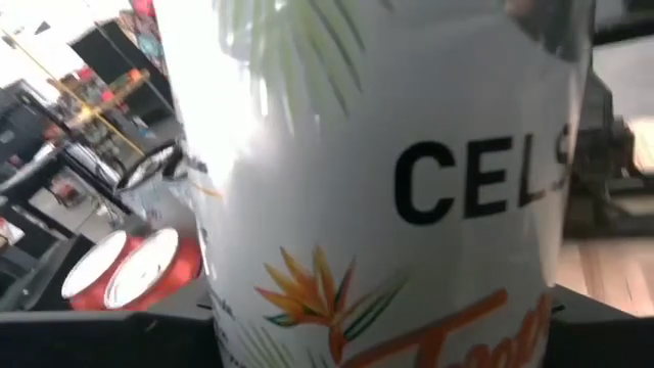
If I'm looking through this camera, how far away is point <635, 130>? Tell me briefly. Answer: The distance between the lens and point <635, 130> is 40.6 cm.
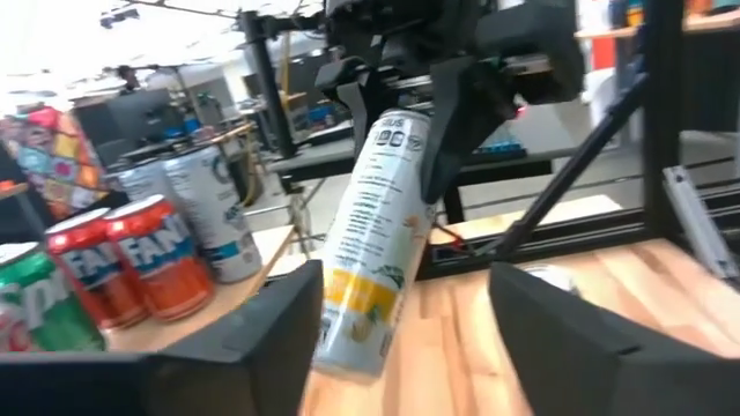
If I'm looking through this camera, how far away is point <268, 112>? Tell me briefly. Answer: The distance between the lens and point <268, 112> is 105.6 cm.
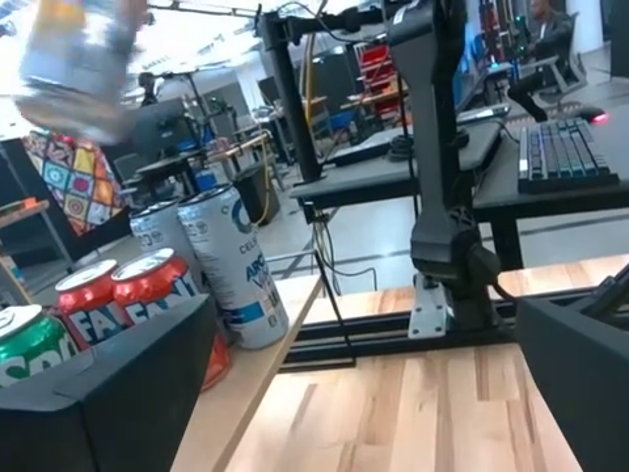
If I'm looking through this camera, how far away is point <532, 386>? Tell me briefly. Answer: The distance between the lens and point <532, 386> is 44.7 cm.
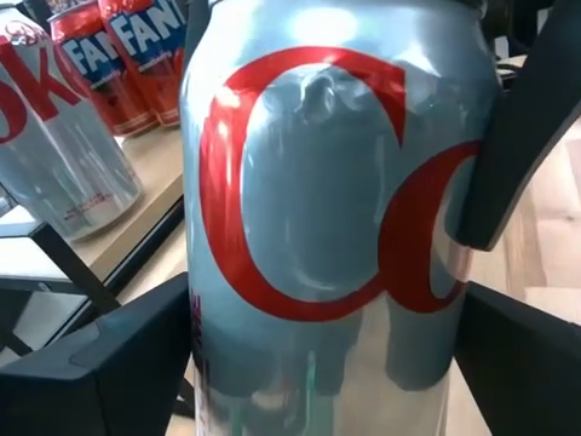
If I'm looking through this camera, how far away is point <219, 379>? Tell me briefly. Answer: The distance between the lens and point <219, 379> is 8.1 cm.
